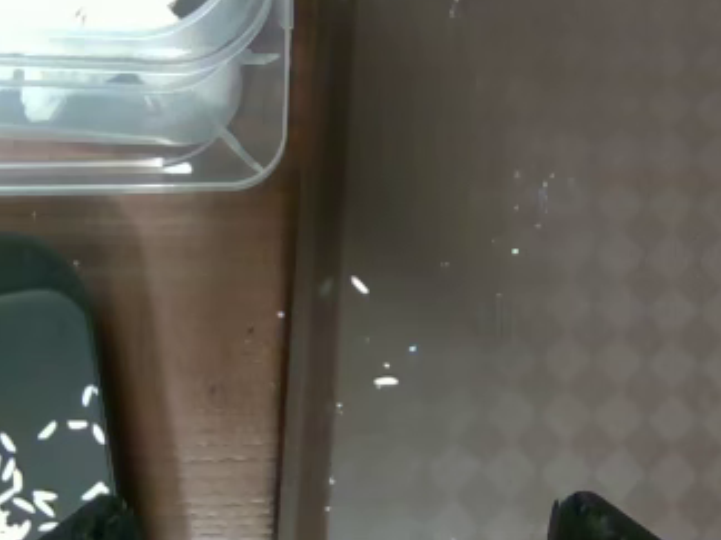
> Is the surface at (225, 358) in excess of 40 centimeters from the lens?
no
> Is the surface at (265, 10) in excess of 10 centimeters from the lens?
yes
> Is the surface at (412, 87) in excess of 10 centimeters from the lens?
yes
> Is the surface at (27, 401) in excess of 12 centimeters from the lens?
yes
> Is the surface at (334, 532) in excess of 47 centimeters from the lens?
no
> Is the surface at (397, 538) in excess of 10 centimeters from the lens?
yes
